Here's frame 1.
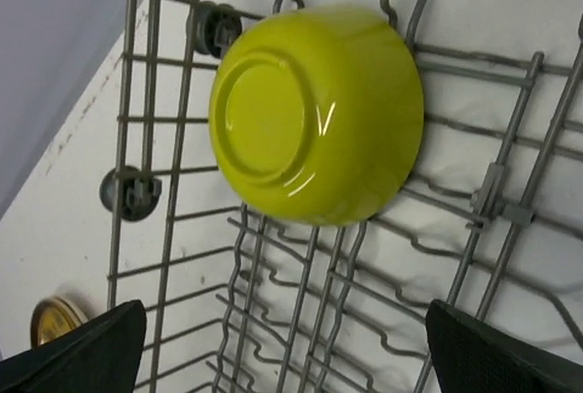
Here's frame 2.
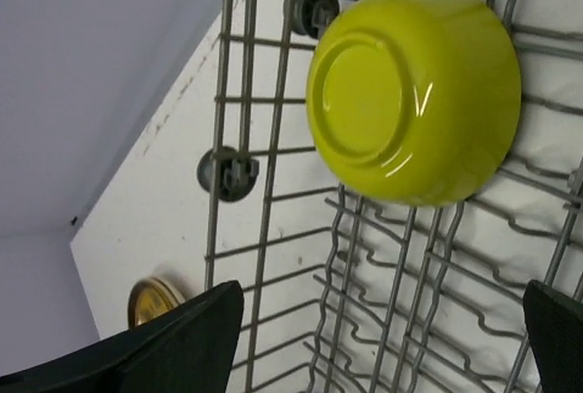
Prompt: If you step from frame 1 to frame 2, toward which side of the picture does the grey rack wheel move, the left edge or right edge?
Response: right edge

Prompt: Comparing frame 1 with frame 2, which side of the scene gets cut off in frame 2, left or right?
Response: right

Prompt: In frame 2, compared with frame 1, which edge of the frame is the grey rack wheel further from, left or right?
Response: left

